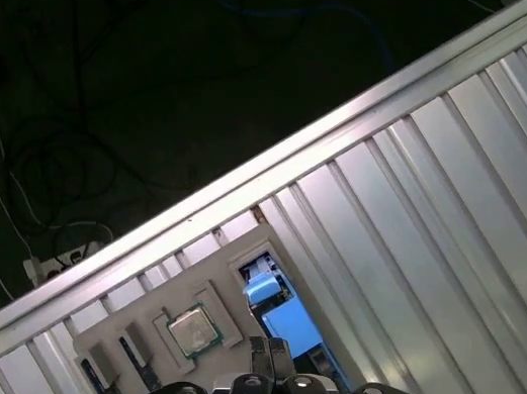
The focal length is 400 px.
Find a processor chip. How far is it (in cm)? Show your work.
Position in the image: (193, 330)
Endpoints: (183, 313), (204, 349)
Size in pixels = √((204 - 183)² + (349 - 313)²) = 42 px
Actual size ≈ 3.6 cm
Distance = focal length × actual size / size in pixels = 400 × 3.6 / 42 = 34.3 cm
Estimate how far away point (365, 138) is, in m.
0.361
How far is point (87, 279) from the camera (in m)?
0.365
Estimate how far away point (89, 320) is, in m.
0.361
